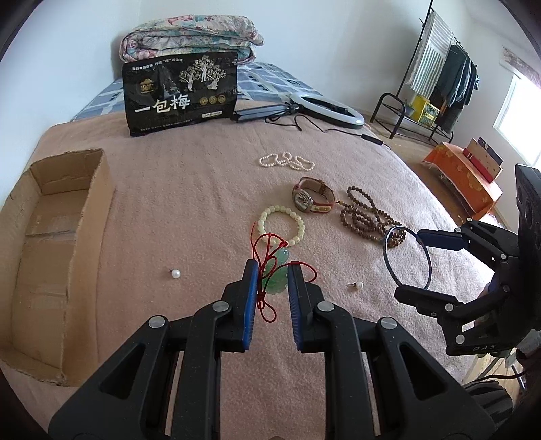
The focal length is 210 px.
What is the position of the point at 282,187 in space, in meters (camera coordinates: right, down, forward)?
(0.016, -0.038, 0.300)

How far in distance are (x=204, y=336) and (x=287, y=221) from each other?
0.672 feet

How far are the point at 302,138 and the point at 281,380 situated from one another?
0.421 m

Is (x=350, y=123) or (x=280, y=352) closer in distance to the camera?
(x=280, y=352)

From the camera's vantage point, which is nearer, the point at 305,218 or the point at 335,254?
the point at 335,254

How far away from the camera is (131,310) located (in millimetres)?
145

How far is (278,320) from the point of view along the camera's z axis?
6.86 inches

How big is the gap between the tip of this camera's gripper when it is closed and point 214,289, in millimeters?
82

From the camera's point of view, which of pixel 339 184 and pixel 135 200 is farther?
pixel 339 184

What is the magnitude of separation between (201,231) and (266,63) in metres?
1.572

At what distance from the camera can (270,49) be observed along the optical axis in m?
1.231

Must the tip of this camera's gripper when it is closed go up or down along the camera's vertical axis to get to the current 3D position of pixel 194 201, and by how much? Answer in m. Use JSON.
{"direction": "up", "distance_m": 0.050}

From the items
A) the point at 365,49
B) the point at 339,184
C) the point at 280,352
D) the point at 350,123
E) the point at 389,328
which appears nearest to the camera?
the point at 389,328

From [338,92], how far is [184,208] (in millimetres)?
1981

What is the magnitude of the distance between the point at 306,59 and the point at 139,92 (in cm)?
160.4

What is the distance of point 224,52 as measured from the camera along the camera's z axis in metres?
0.315

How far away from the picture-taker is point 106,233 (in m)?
0.186

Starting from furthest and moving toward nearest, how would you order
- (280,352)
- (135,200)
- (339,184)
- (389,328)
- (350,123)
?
(350,123), (339,184), (135,200), (280,352), (389,328)

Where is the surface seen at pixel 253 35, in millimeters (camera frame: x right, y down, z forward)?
(-90, -893, 762)

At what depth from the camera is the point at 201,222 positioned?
9.03 inches

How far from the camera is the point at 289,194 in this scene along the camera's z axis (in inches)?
11.50

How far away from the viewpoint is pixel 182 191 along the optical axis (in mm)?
255

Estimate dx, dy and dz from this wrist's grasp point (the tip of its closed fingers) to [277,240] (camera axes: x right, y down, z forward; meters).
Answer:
(0.008, -0.005, 0.101)

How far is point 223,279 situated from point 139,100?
34.4 centimetres

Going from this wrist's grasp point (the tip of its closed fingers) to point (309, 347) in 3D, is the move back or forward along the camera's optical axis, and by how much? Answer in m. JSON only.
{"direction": "back", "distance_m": 0.065}

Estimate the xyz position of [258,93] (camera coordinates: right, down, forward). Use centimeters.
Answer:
(-4.1, -40.3, 61.9)

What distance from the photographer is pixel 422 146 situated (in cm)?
186.9
